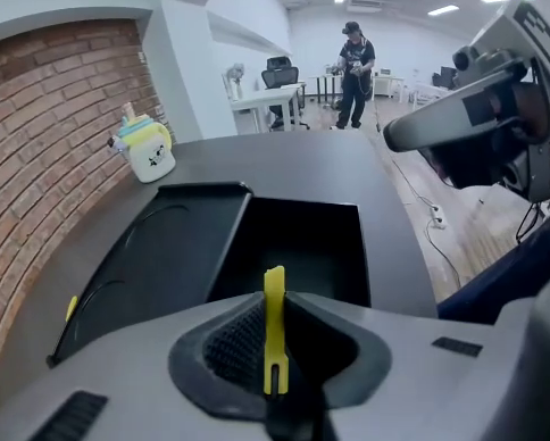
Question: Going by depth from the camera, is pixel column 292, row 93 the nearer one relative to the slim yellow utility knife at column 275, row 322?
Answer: nope

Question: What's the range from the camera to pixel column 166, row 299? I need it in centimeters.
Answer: Approximately 10.8 centimeters.

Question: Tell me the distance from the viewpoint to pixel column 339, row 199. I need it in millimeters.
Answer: The camera is 257 millimeters from pixel column 339, row 199.

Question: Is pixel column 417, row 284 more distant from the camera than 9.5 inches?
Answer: nope

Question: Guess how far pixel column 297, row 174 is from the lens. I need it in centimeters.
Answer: Approximately 31.9 centimeters.

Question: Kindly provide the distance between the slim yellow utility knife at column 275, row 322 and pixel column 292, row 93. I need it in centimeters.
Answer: I'd say 156.8 centimeters.

